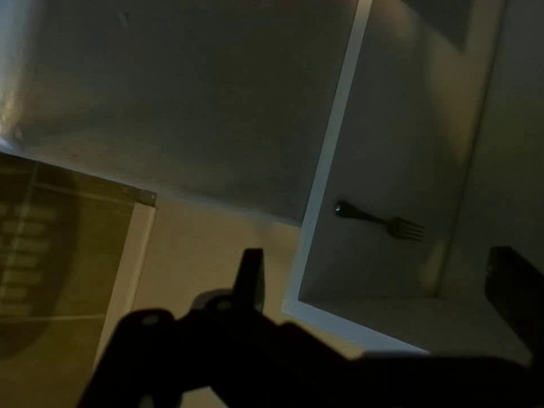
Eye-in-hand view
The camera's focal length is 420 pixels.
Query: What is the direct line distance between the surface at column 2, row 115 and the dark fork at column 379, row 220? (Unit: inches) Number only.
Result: 12.9
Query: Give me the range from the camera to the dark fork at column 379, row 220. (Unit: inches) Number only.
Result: 16.3
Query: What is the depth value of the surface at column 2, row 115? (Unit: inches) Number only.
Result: 6.7
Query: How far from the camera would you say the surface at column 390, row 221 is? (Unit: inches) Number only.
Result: 17.1
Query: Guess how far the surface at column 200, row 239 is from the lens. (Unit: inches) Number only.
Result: 39.0
